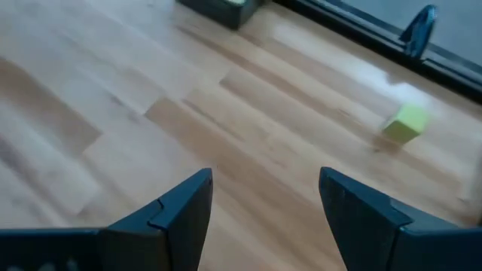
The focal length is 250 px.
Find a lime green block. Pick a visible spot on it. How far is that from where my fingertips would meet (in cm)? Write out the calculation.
Where the fingertips would meet: at (270, 177), depth ≈ 10.9 cm
Lime green block: at (405, 126), depth ≈ 27.5 cm
Ahead = object depth − fingertip depth = 27.5 − 10.9 = 16.6 cm
Right of the fingertips ≈ 16.9 cm
Down from the fingertips ≈ -2.9 cm
Distance = √(ahead² + right² + down²) = √(16.6² + 16.9² + (-2.9)²) = 23.9 cm
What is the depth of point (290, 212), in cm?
25.6
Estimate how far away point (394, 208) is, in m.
0.067
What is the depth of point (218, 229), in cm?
24.6
